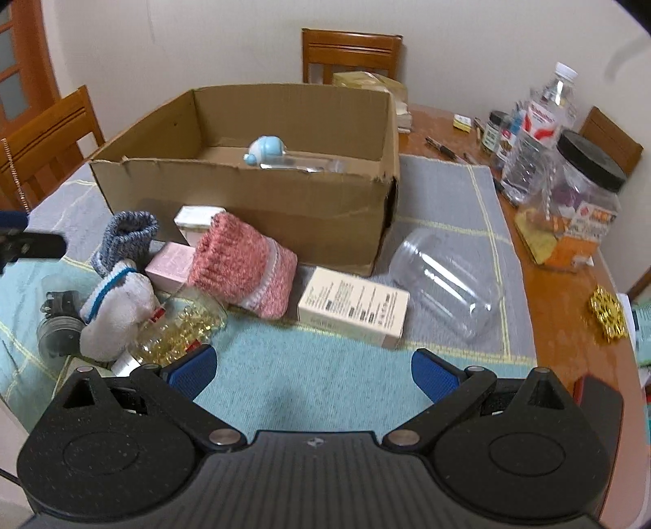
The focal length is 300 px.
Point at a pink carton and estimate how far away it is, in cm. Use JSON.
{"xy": [171, 261], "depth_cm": 24.6}
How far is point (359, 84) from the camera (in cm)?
42.2
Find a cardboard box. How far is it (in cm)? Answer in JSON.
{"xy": [252, 204], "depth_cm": 22.3}
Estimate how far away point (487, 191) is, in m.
0.370
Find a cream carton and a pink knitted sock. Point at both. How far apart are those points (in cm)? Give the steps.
Cream carton: pixel (352, 305), depth ≈ 22.3 cm
Pink knitted sock: pixel (244, 265), depth ≈ 20.4 cm
Difference in the image plane ≈ 8.1 cm
Depth difference = 22.3 − 20.4 = 1.9 cm
Distance = √(difference in the image plane² + depth difference²) = √(8.1² + 1.9²) = 8.3 cm
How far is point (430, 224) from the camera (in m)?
0.320
